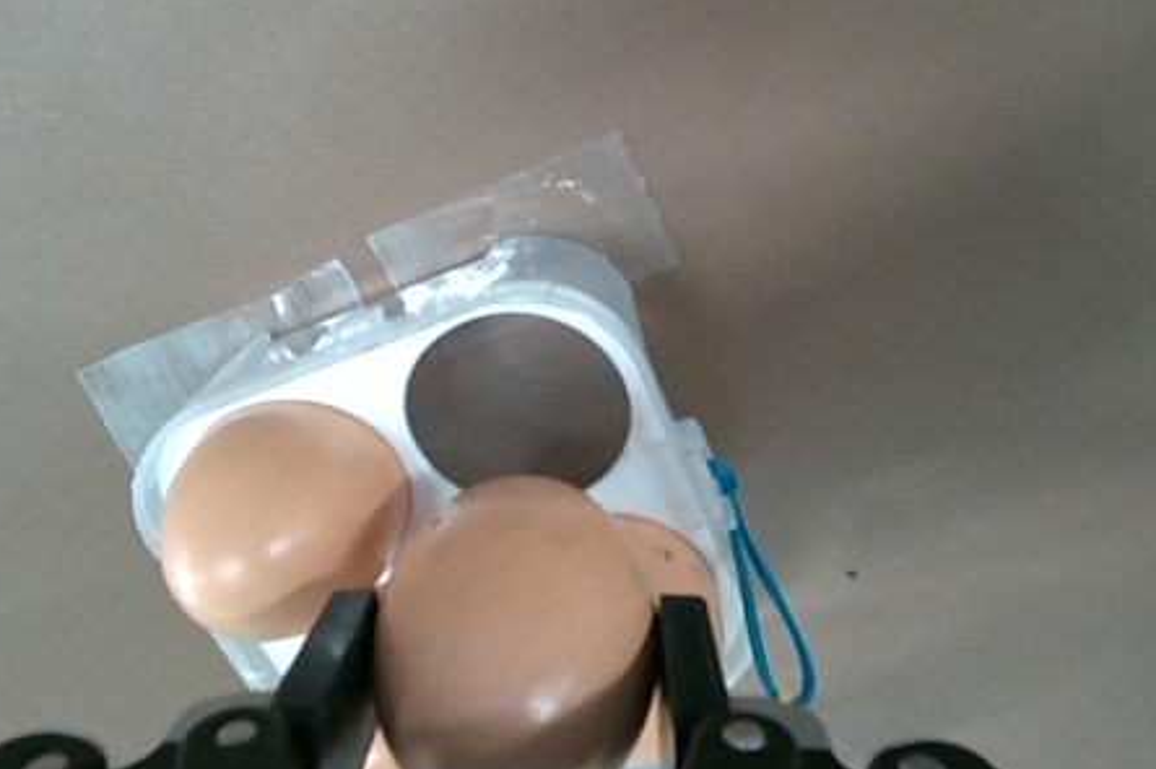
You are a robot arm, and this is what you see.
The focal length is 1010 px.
Prompt: Along the viewing direction, how far away is the orange-brown egg at [284, 513]?
1: 12 in
2: 7 in
Response: 2

Prompt: how wide is the orange-brown egg at [284, 513], more than 3 in?
1: No
2: Yes
Response: 1

